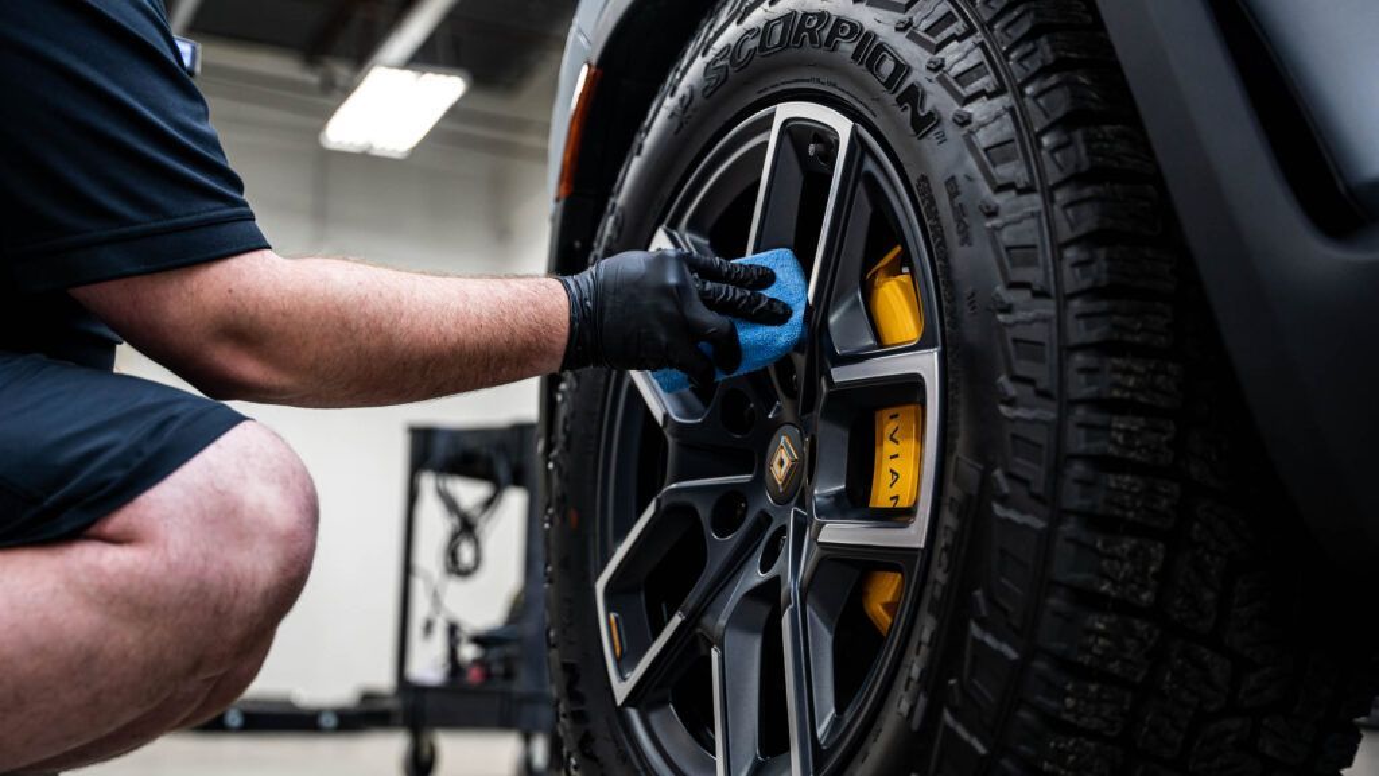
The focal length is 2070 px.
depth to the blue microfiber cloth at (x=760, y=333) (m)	1.52
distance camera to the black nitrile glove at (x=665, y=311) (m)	1.58
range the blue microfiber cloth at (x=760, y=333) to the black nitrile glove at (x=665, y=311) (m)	0.09
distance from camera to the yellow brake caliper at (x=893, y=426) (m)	1.46
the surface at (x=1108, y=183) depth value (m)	1.26
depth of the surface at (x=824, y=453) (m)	1.47
